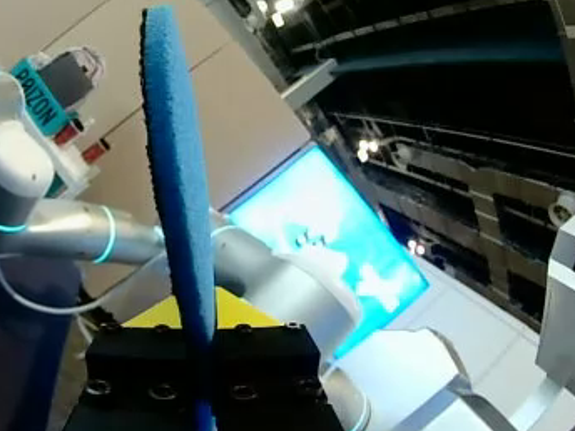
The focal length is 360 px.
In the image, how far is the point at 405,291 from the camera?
185.8 centimetres

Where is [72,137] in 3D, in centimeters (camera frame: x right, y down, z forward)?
(-103.1, -35.4, 145.2)

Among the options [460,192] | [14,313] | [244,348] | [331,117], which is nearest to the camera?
[244,348]

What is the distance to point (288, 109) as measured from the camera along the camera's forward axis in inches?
83.28

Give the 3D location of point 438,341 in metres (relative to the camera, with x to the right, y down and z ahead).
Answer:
(0.245, 0.204, 0.502)

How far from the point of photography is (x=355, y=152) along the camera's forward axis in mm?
8715

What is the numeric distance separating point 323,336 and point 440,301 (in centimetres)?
301.1

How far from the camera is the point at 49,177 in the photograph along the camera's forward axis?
34.4 cm

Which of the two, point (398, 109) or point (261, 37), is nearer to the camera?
point (398, 109)

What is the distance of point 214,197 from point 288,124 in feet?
2.083

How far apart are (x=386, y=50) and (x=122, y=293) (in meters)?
5.534

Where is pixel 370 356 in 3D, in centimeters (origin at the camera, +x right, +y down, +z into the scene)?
(15.0, 24.4, 56.8)

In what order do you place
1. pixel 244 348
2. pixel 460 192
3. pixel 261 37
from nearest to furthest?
pixel 244 348, pixel 460 192, pixel 261 37

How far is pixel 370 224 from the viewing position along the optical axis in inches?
75.69

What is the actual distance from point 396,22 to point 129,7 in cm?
470.2

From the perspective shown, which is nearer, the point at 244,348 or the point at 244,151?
the point at 244,348

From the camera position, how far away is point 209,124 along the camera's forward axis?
202.2 cm

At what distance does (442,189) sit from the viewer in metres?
7.249

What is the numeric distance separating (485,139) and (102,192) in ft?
18.602

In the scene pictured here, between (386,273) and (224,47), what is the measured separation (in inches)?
64.69

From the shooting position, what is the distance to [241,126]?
206.5 cm

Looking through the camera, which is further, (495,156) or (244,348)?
(495,156)

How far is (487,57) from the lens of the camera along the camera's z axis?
12.237ft
